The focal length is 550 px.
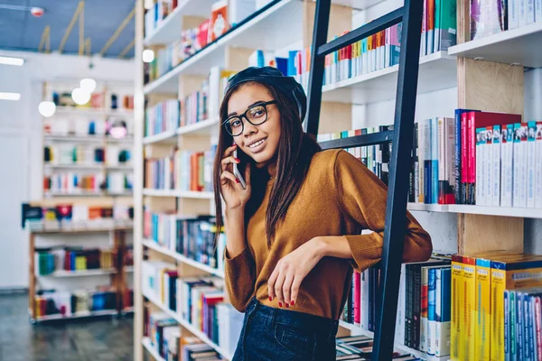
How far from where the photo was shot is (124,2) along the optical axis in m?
5.83

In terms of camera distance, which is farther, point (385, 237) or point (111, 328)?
point (111, 328)

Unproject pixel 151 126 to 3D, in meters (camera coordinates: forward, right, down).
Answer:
(3.97, -0.86, -0.38)

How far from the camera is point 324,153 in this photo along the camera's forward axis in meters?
1.39

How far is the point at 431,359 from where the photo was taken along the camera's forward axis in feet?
4.72

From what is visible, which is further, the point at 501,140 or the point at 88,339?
the point at 88,339

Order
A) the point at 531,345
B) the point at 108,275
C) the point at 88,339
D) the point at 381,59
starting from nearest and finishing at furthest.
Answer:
the point at 531,345
the point at 381,59
the point at 88,339
the point at 108,275

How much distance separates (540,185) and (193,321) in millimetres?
2297

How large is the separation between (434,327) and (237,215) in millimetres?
594

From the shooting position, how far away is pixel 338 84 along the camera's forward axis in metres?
1.85

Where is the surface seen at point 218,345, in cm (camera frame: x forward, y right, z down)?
(273, -26, 81)

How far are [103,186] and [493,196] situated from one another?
716 centimetres

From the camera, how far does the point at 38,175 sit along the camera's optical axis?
25.3 feet

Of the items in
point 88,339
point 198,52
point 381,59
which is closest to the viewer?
point 381,59

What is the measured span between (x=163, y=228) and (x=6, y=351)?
2.08 m

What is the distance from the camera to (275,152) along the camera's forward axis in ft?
4.81

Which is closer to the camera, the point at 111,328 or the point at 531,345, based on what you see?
the point at 531,345

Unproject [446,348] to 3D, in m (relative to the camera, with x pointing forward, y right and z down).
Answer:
(1.42, 0.45, 0.43)

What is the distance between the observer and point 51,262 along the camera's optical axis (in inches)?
229

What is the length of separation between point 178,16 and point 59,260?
347 centimetres

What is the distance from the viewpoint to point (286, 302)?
127cm

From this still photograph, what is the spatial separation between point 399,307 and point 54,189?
6.96 m

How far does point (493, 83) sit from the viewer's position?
4.89 feet
